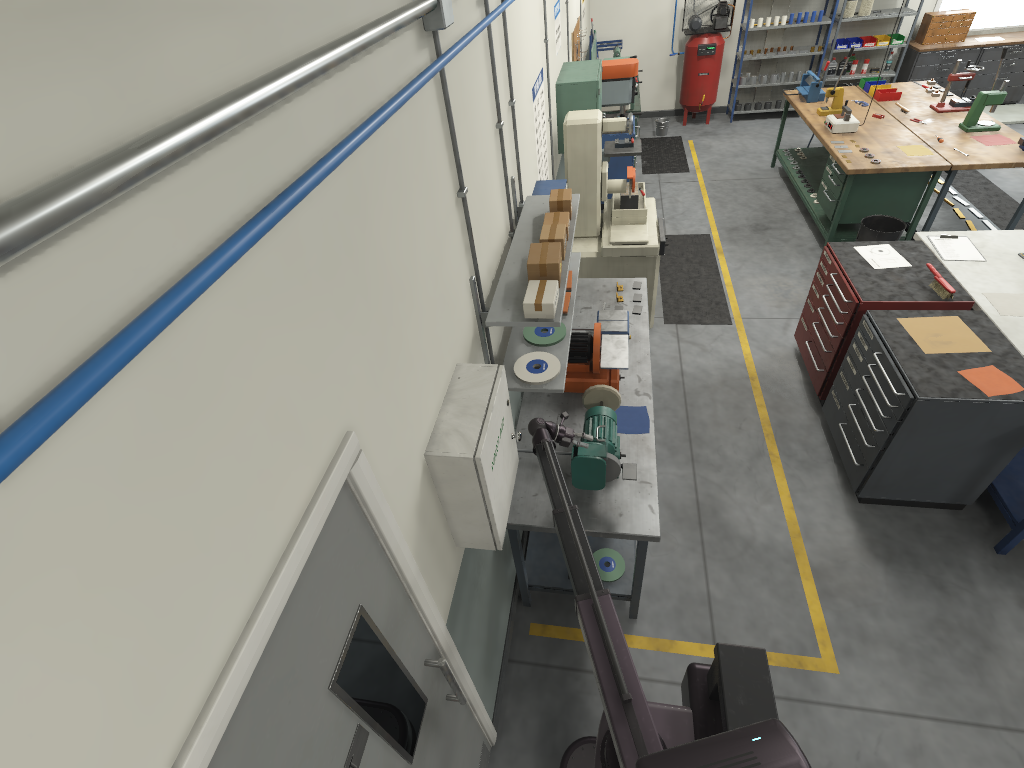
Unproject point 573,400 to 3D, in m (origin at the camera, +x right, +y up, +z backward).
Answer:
(0.313, -0.084, -2.582)

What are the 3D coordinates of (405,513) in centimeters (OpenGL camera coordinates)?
(-25.1, -30.5, -119.7)

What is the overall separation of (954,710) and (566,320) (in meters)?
2.364

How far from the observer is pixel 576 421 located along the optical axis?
8.119ft

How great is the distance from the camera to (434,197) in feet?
4.332

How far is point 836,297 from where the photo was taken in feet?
10.443

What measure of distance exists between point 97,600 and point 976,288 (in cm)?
395.3

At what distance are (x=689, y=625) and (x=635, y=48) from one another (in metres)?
8.281

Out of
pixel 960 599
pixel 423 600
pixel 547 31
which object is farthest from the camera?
pixel 547 31

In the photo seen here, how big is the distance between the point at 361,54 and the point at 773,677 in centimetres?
283.3

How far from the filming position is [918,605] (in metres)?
2.503

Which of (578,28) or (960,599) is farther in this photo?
(578,28)

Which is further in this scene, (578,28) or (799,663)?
(578,28)

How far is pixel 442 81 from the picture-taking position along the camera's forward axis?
1.312 meters

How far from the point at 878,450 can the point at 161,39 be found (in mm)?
3169

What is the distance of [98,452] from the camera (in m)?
0.470

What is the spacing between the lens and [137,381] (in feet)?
1.661

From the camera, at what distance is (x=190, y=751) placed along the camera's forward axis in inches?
22.50

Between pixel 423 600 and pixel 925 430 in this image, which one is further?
pixel 925 430

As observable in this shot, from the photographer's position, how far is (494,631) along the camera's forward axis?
7.346ft

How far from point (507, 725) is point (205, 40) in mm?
2632

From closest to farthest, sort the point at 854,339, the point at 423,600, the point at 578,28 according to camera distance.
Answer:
the point at 423,600 < the point at 854,339 < the point at 578,28

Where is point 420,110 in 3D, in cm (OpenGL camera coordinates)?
(-21.8, 65.1, -120.8)
